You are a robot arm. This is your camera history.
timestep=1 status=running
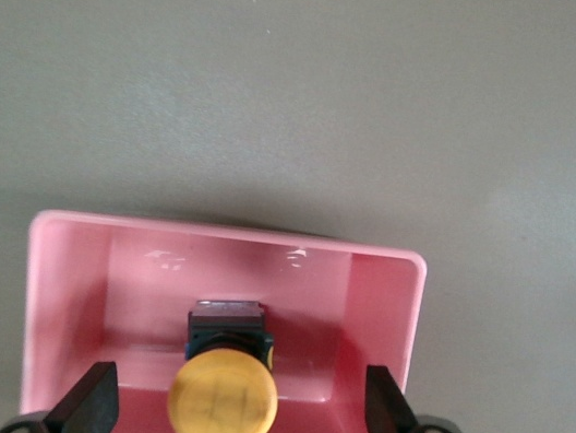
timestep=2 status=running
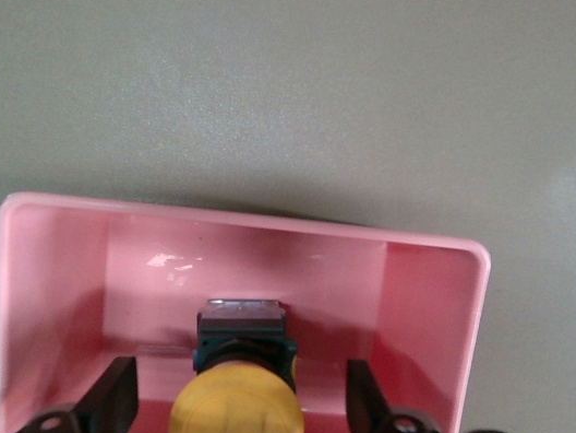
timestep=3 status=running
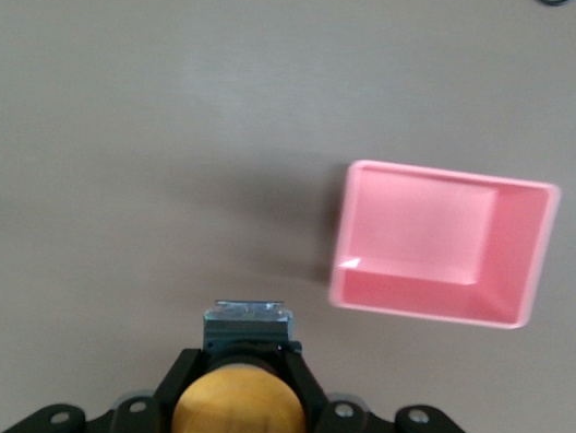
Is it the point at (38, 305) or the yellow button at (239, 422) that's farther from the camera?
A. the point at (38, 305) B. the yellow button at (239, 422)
A. the point at (38, 305)
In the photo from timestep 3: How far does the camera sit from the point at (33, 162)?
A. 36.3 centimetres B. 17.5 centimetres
A. 36.3 centimetres
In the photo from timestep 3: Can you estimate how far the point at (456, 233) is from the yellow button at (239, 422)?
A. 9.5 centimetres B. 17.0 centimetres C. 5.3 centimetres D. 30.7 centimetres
D. 30.7 centimetres
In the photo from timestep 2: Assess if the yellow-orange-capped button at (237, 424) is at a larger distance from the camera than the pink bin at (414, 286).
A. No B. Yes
A. No
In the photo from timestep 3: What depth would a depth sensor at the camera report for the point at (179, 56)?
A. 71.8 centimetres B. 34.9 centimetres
B. 34.9 centimetres
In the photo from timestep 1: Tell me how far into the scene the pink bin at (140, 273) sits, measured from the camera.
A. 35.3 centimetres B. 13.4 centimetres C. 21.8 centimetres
C. 21.8 centimetres
